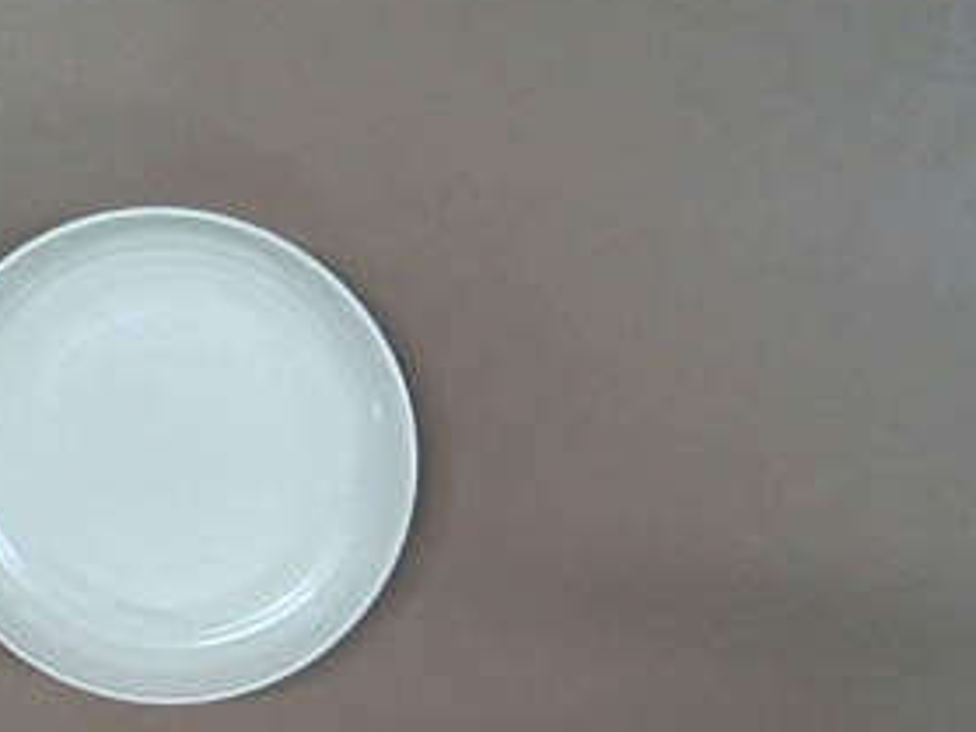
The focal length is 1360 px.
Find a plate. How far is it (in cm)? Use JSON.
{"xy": [159, 446], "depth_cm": 55.1}
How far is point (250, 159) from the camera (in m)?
0.528
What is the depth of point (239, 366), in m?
0.541
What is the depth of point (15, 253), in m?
0.510
